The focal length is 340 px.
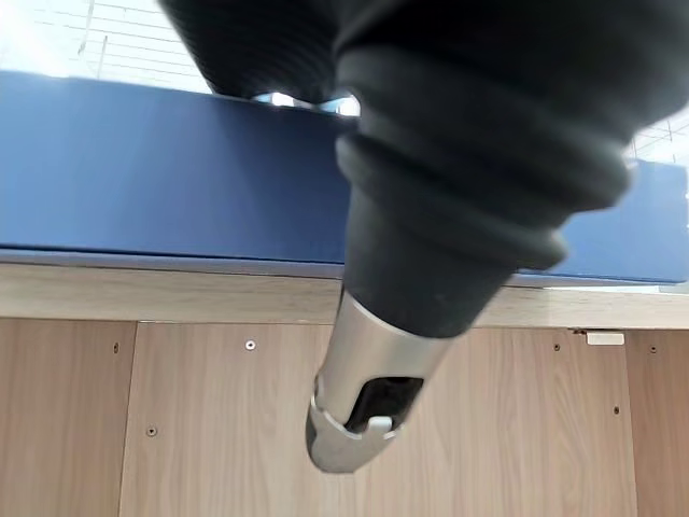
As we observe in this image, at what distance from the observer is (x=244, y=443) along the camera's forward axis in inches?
13.84

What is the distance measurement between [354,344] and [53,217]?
0.08 metres

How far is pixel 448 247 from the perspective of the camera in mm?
56

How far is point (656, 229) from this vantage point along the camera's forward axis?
0.405 feet

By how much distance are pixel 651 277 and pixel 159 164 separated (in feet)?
0.55

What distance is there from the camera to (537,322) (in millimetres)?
148

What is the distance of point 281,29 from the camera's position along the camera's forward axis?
6.5cm

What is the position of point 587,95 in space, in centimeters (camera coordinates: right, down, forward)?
(3.1, -2.4, 4.5)

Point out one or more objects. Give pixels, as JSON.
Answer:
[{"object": "folder", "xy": [162, 172]}]

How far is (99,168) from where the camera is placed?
87 millimetres

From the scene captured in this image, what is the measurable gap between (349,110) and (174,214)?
5.5 centimetres

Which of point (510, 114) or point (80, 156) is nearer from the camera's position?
point (510, 114)

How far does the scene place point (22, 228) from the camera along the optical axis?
8.4 centimetres

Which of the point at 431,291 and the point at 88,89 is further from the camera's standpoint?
the point at 88,89

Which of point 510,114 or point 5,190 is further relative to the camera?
point 5,190

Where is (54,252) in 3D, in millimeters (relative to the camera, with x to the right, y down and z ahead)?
(-76, -6, 86)

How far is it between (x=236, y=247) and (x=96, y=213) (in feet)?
0.12

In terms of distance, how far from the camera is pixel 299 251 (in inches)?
3.71
